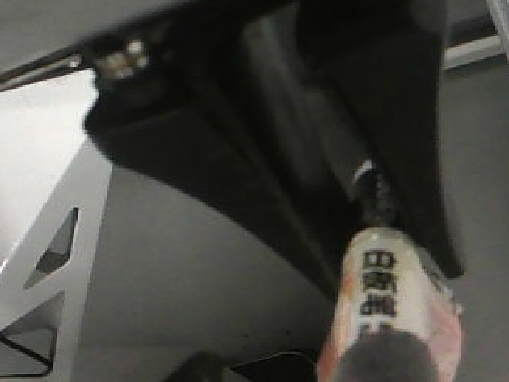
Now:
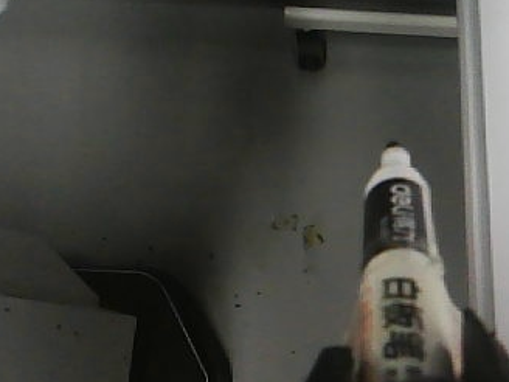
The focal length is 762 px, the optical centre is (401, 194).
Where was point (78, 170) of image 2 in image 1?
[204, 283]
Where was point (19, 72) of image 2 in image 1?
[130, 215]
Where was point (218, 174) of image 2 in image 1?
hidden
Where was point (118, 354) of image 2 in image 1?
out of view
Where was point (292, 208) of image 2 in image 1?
hidden
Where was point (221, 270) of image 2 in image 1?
hidden
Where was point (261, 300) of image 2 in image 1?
hidden
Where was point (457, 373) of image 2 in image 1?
on the gripper
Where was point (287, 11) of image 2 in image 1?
hidden
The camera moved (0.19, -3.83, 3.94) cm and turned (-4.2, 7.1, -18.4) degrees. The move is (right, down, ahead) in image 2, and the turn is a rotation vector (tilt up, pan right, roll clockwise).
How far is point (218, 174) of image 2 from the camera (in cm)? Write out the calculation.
Match in image 1: hidden, so can't triangulate
Estimated depth ≈ 112.8 cm
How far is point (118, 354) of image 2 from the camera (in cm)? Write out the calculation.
Match in image 1: out of view, so can't triangulate
Estimated depth ≈ 80.2 cm
